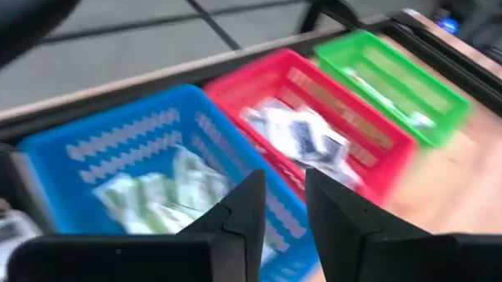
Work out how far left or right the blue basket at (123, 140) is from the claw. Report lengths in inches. Around 4 inches left.
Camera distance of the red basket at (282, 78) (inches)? The depth is 11 inches.
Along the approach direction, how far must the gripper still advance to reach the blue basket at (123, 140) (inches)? About 3 inches.
